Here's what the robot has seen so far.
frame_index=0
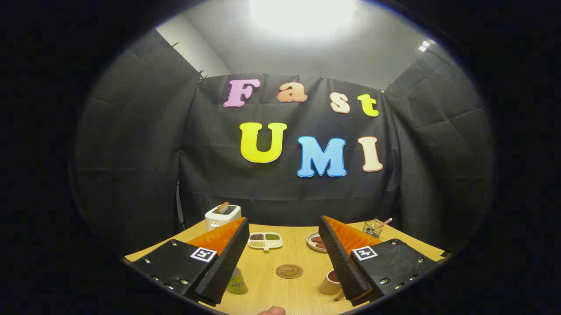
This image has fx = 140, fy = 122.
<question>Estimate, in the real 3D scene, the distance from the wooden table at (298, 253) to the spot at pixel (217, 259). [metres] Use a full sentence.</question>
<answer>distance from the wooden table at (298, 253) to the spot at pixel (217, 259) is roughly 0.536 meters</answer>
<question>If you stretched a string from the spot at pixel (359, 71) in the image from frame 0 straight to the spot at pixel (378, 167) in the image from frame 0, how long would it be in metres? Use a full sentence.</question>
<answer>The 3D distance between the spot at pixel (359, 71) in the image from frame 0 and the spot at pixel (378, 167) in the image from frame 0 comes to 1.864 meters.</answer>
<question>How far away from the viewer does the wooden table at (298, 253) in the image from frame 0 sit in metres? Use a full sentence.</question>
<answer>The photo places the wooden table at (298, 253) in the image from frame 0 at a depth of 0.463 meters.</answer>
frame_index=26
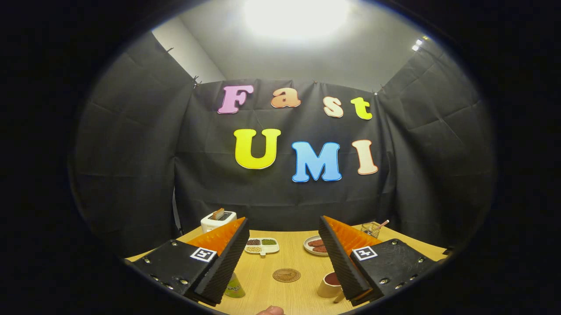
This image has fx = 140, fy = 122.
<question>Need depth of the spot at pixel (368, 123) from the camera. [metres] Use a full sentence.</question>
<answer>Along the camera's viewing axis, the spot at pixel (368, 123) is 1.031 meters out.</answer>
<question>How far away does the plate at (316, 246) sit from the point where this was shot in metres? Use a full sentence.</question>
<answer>The estimated depth of the plate at (316, 246) from the camera is 0.523 meters.</answer>
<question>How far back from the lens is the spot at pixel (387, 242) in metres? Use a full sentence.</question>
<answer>Relative to the camera, the spot at pixel (387, 242) sits at a depth of 0.065 meters.</answer>
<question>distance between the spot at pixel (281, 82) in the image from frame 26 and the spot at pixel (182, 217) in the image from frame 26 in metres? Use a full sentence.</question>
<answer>The estimated distance from the spot at pixel (182, 217) in the image from frame 26 to the spot at pixel (281, 82) in the image from frame 26 is 1.522 meters.</answer>
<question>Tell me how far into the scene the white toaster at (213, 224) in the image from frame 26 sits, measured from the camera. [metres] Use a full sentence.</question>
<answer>The range from the camera to the white toaster at (213, 224) in the image from frame 26 is 0.475 meters.</answer>
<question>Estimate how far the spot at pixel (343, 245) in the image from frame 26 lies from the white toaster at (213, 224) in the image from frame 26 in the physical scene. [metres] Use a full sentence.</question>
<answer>Measured point to point, the white toaster at (213, 224) in the image from frame 26 and the spot at pixel (343, 245) in the image from frame 26 are 0.552 meters apart.</answer>
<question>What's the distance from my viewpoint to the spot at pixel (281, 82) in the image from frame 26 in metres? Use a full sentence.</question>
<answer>Relative to the camera, the spot at pixel (281, 82) in the image from frame 26 sits at a depth of 1.087 meters.</answer>
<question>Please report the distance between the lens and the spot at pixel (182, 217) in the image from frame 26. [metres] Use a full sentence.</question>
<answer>The distance from the camera to the spot at pixel (182, 217) in the image from frame 26 comes out to 0.808 meters.</answer>
